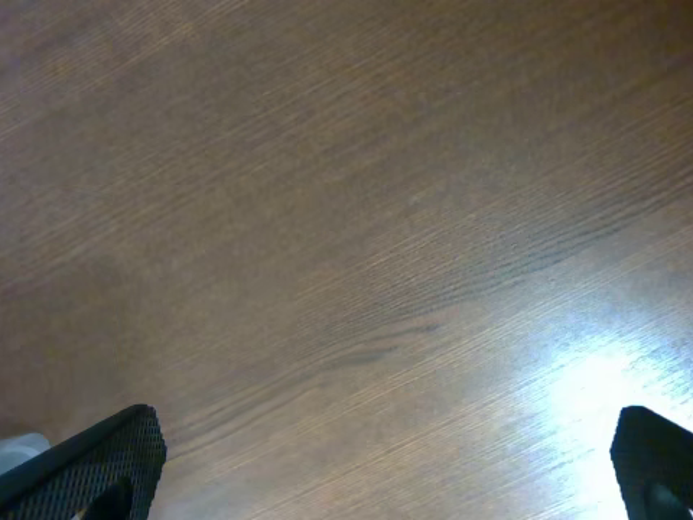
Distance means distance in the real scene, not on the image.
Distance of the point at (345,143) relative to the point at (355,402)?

My estimate is 19.8 centimeters.

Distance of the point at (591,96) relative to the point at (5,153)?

My estimate is 43.4 centimeters.

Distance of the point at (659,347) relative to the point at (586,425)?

My estimate is 8.5 centimeters.

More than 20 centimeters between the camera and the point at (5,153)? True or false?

True

